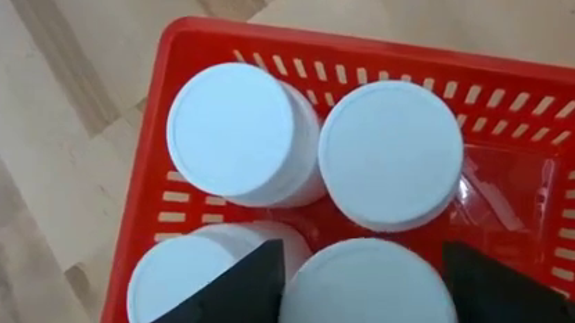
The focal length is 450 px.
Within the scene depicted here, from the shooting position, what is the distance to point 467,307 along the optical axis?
8.6 centimetres

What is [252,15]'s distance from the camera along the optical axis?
196 millimetres

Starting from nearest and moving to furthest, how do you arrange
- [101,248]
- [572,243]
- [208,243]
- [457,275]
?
1. [457,275]
2. [208,243]
3. [572,243]
4. [101,248]

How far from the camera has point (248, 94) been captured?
0.359ft

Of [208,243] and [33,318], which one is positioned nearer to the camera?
[208,243]

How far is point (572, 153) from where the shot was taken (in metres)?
0.150

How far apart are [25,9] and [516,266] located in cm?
24.6

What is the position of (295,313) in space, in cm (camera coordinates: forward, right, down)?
(8.4, 0.2, 2.9)

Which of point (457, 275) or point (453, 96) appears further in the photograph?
point (453, 96)

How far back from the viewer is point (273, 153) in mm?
107

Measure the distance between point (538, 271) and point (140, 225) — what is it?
0.454 feet

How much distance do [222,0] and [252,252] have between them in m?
0.139

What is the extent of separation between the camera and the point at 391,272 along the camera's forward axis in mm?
83

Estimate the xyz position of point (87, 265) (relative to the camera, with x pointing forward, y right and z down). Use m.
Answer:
(0.205, -0.088, 0.046)

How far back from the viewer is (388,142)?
103 millimetres

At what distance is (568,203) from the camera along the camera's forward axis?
151 mm

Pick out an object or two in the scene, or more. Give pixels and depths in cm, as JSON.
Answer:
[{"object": "red basket", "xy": [431, 56], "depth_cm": 11.6}]

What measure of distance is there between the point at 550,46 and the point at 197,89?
13.6 cm
